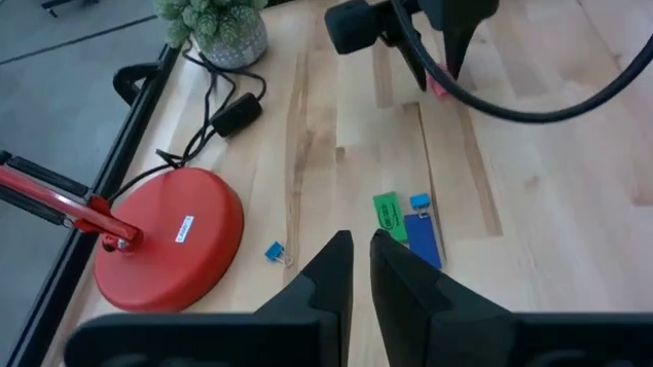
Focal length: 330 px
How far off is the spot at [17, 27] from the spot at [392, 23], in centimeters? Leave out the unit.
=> 496.9
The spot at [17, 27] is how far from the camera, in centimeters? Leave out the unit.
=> 360.2
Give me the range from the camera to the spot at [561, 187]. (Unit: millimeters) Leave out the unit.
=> 252
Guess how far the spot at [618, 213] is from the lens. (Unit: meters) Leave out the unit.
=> 0.230
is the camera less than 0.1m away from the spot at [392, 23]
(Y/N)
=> N
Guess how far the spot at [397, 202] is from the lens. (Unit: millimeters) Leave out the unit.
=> 280
